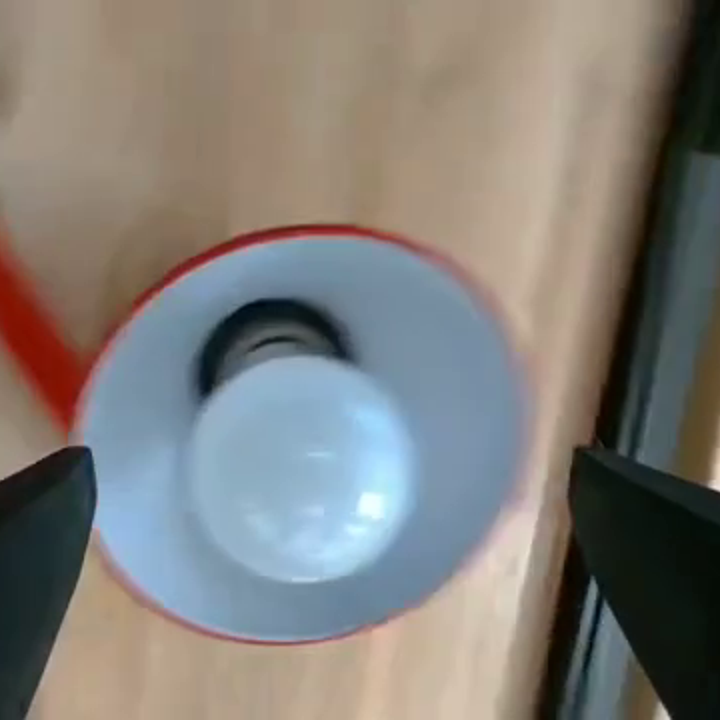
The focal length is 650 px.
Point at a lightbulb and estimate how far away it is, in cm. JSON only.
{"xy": [297, 467], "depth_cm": 15.5}
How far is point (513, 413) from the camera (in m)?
0.178
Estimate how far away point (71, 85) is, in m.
0.256
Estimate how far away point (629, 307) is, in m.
0.356
